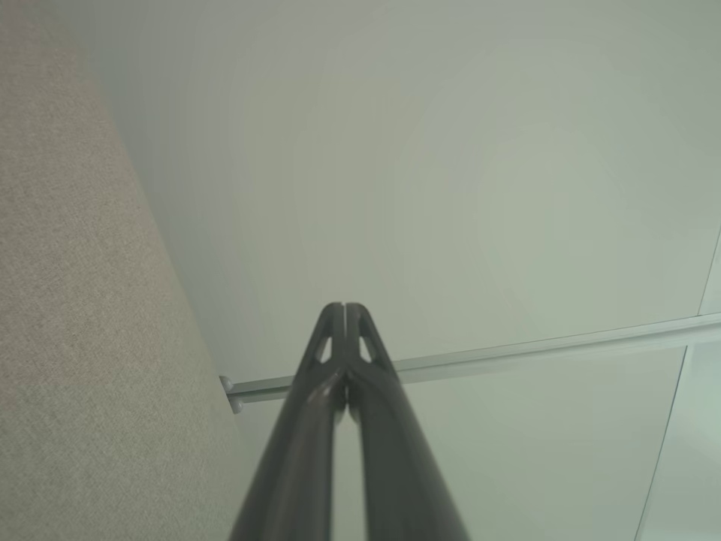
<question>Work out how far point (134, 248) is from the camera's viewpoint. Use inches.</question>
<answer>about 12.7 inches</answer>
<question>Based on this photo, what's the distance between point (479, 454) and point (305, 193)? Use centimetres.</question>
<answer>about 76.4 centimetres</answer>
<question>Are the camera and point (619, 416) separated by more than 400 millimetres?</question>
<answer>yes</answer>
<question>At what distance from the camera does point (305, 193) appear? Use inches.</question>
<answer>about 25.3 inches</answer>
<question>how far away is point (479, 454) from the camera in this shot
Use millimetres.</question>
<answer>about 906 millimetres</answer>
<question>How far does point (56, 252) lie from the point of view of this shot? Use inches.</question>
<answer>about 9.0 inches</answer>
